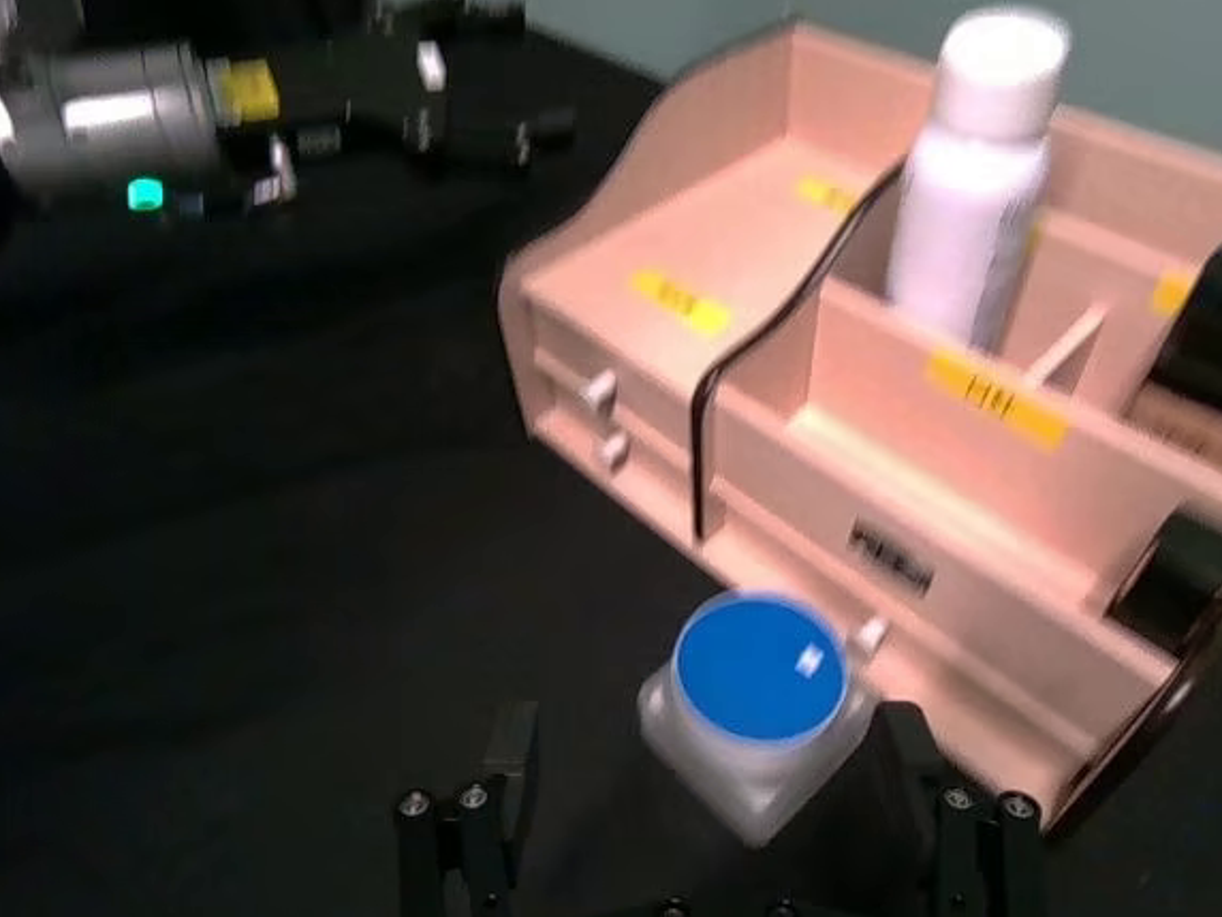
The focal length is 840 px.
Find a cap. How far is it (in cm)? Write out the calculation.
Position in the image: (1005, 54)
Edges: (941, 62), (1061, 82)
Apparent size = √((1061 − 941)² + (82 − 62)²) = 122 px
True size ≈ 3.4 cm
Depth = focal length × true size / apparent size = 840 × 3.4 / 122 = 23.4 cm
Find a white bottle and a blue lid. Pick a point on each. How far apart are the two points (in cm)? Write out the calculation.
White bottle: at (977, 172), depth ≈ 25.1 cm
Blue lid: at (757, 659), depth ≈ 25.9 cm
Offset in the image plane ≈ 16.2 cm
Depth offset = 25.9 − 25.1 = 0.8 cm
Straight-line distance = √(offset in the image plane² + depth offset²) = √(16.2² + 0.8²) = 16.2 cm
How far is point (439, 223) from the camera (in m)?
0.539
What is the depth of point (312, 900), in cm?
26.8
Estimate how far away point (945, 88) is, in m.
0.246
